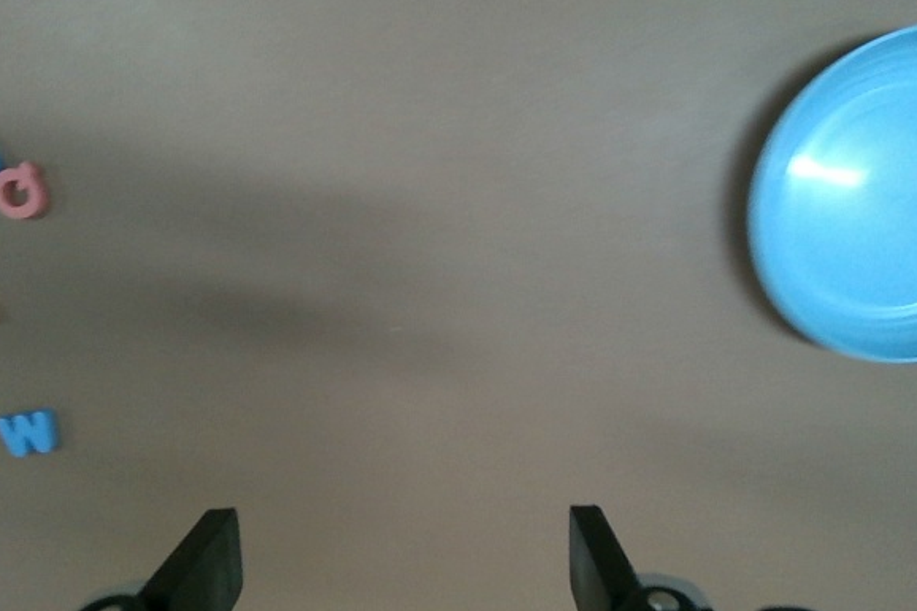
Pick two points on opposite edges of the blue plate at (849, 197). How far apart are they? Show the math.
Actual span ≈ 17.8 cm
Opposite edges: (849, 54), (849, 354)
Span in the image = 354 − 54 = 300 px
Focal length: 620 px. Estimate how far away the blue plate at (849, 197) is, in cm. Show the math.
Depth = focal length × actual span ÷ span in the image = 620 × 17.8 ÷ 300 = 36.8 cm
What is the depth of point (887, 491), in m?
0.42
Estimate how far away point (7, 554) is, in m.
0.47
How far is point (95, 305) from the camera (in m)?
0.42
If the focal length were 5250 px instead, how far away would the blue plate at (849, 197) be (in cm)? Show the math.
Depth = focal length × actual span ÷ span in the image = 5250 × 17.8 ÷ 300 = 311.5 cm
